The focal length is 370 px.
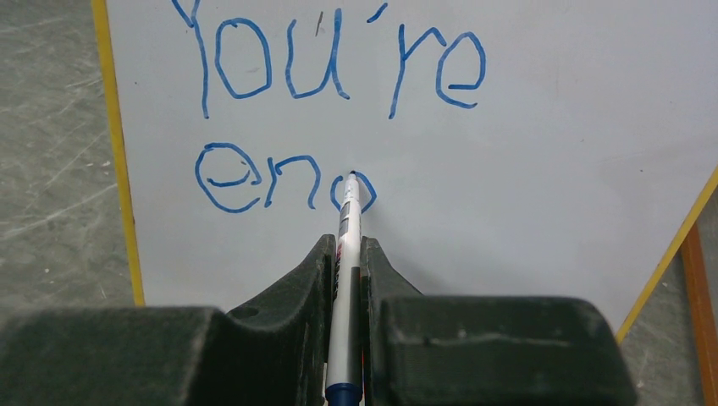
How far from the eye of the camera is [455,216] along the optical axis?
0.224 meters

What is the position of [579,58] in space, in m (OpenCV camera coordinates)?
(0.110, -0.073, 0.187)

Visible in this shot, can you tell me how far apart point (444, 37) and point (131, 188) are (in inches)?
7.46

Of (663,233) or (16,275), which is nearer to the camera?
(663,233)

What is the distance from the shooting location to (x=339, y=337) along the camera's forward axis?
0.103m

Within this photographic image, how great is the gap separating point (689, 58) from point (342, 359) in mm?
227

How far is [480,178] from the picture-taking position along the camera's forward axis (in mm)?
214

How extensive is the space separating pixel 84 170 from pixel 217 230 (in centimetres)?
20.1

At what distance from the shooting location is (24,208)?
0.304 m

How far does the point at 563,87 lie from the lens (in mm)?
193

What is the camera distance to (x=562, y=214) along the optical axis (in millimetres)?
225

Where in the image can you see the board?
(550,152)

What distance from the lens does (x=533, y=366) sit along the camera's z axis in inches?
1.24

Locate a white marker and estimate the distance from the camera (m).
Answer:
(347, 254), 0.138 m

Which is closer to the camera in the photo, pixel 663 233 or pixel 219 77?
pixel 219 77

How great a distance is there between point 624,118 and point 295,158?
0.183m

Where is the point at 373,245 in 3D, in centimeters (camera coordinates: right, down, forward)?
(0.3, 1.6, 13.3)

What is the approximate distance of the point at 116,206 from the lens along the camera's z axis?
0.318 m

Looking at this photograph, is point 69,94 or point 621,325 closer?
point 621,325
